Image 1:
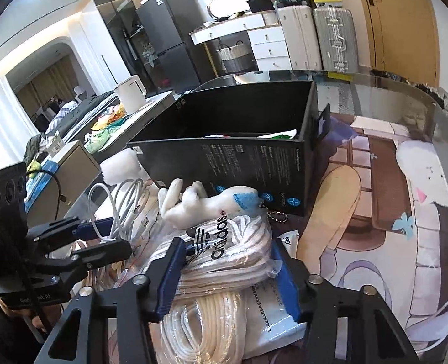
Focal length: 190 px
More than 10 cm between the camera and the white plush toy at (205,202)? yes
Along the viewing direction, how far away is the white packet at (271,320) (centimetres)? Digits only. 9
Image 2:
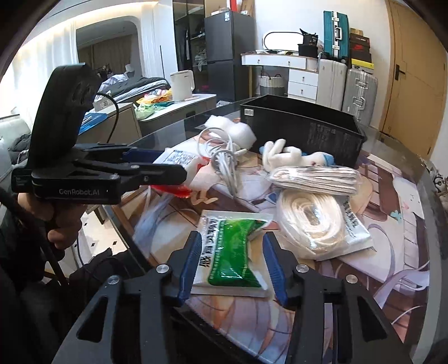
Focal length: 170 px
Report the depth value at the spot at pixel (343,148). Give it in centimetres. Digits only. 18
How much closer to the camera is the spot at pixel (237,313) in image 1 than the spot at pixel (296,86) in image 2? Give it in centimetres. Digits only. 150
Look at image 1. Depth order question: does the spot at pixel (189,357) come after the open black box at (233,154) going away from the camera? no
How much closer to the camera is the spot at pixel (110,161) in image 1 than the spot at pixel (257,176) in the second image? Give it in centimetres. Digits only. 4
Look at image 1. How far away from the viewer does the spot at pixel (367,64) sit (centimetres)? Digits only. 138
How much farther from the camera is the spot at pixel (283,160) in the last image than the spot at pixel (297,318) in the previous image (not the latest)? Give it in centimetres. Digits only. 14
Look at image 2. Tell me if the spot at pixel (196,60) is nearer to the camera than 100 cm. no
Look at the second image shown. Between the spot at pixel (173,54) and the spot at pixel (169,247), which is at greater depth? spot at pixel (173,54)
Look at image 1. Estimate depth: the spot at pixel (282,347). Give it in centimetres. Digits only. 8
